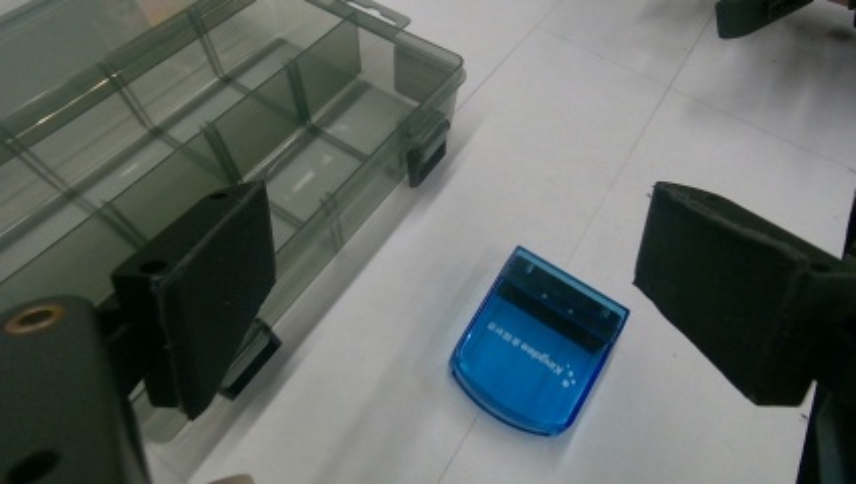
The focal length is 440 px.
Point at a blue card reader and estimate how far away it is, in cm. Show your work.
Location: (540, 343)
Endpoints: (495, 417), (575, 279)
Apparent span = sqrt((575 - 495)**2 + (417 - 279)**2) = 160 px
True span ~ 6.1 cm
Distance = focal length * true span / apparent span = 440 * 6.1 / 160 = 16.8 cm
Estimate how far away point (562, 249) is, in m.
0.205
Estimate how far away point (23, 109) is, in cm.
17.6
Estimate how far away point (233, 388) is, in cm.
15.4
